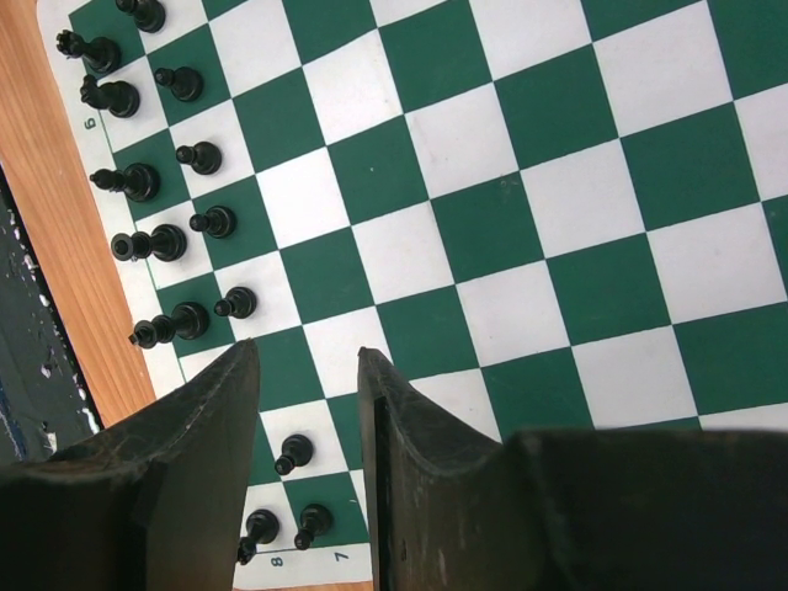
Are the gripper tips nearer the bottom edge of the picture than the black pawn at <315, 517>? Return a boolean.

false

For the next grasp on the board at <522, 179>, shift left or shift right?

right

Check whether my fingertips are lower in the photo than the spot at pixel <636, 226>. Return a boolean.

true

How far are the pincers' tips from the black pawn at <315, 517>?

5.6 in

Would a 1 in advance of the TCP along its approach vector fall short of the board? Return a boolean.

true

